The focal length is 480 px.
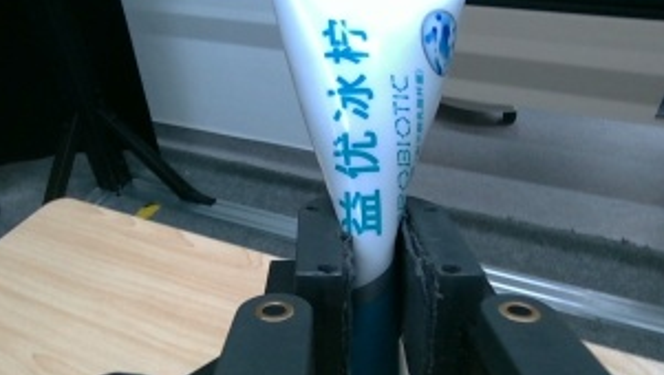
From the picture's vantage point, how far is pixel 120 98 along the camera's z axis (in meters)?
1.399

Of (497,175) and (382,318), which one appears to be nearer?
(382,318)

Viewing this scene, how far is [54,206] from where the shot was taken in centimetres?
57.1

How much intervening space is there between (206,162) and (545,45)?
3.716 feet

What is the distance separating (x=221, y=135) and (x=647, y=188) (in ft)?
4.613

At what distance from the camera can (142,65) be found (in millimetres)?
1671

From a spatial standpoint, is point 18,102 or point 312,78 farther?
point 18,102

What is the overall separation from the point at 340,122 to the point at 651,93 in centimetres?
132.4

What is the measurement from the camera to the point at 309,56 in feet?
0.283

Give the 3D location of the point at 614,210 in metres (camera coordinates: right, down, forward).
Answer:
(0.831, 0.069, 1.414)

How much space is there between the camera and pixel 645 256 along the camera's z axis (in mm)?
1267

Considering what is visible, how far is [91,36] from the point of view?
1274 millimetres

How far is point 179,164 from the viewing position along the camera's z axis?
1710mm

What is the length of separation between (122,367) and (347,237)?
382 mm

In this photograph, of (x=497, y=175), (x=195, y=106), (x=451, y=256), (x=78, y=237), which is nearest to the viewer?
(x=451, y=256)

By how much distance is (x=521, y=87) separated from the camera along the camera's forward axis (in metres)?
1.253

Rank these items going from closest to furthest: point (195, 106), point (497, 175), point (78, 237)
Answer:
1. point (78, 237)
2. point (497, 175)
3. point (195, 106)

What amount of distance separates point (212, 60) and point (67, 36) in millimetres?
435

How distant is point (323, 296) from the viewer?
76 millimetres

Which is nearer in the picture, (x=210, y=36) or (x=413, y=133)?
(x=413, y=133)

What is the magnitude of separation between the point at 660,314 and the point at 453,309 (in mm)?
1328

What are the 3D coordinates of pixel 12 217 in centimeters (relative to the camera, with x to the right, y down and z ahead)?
(-102.2, 9.6, 150.6)

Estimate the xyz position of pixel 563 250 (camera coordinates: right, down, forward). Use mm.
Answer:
(627, 171, 1297)
